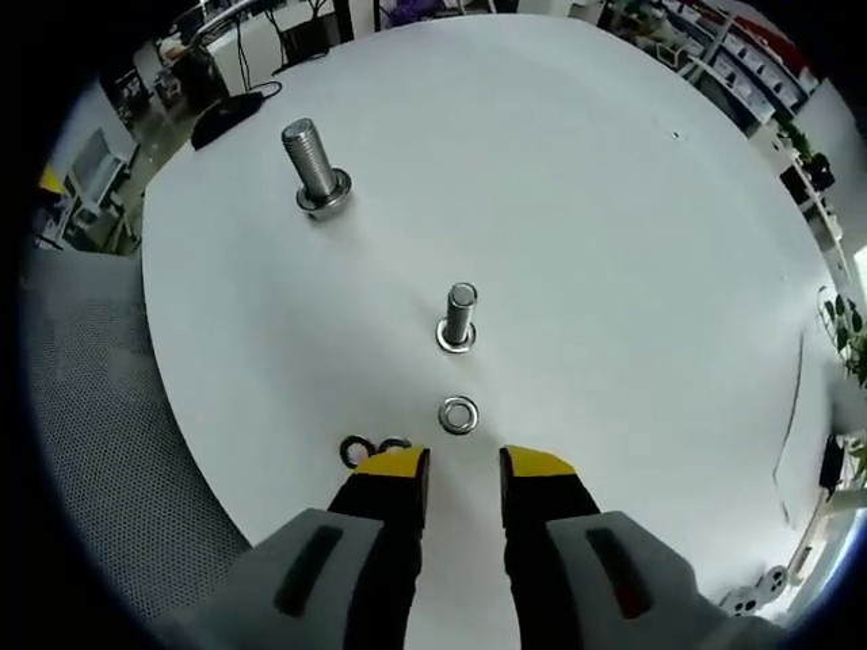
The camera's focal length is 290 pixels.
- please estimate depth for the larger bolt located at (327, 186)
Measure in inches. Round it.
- 6 inches.
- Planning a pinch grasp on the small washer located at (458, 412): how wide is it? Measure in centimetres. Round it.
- 2 centimetres.
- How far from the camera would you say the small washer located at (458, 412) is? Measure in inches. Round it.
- 5 inches.
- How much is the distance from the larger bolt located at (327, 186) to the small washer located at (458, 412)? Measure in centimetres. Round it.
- 15 centimetres.
